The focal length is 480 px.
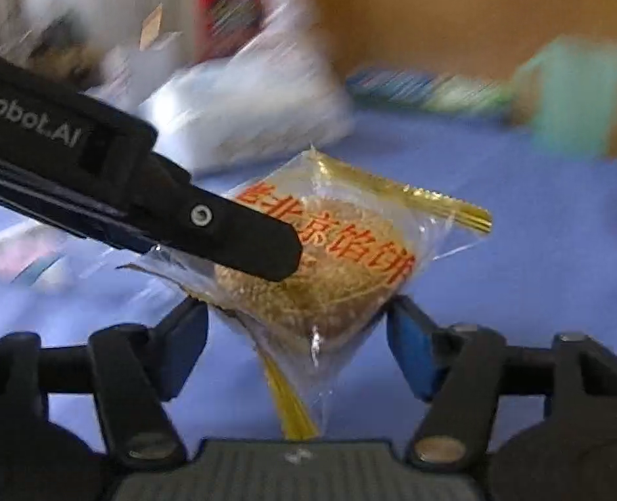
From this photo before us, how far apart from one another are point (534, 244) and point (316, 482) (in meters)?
0.24

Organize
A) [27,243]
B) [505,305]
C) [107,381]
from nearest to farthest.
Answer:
1. [107,381]
2. [505,305]
3. [27,243]

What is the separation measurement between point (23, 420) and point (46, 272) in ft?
0.76

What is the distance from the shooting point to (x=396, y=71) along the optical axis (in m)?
0.60

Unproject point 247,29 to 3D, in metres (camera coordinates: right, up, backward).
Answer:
(-0.077, 0.278, -0.568)

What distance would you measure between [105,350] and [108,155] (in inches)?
1.42

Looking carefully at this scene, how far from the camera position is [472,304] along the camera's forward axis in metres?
0.22

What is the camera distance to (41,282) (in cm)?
25.3

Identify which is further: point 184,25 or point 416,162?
point 184,25

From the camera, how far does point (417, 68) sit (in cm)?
57.9

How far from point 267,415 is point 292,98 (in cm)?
29.2

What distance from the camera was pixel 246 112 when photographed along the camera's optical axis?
0.38 m

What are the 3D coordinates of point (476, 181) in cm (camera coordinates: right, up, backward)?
(12.6, 4.9, -34.8)

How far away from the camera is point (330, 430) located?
169 millimetres

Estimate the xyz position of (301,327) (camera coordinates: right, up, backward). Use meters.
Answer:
(-0.002, -0.019, -0.122)

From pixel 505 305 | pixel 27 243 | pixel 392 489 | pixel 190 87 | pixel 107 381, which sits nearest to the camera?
pixel 392 489

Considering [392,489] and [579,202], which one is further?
[579,202]

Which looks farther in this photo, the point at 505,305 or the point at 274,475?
the point at 505,305

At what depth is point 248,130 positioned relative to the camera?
38.0cm

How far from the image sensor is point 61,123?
0.254 ft

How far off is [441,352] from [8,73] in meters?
0.10

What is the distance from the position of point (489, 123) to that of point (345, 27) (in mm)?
267

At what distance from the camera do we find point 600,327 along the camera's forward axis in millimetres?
192
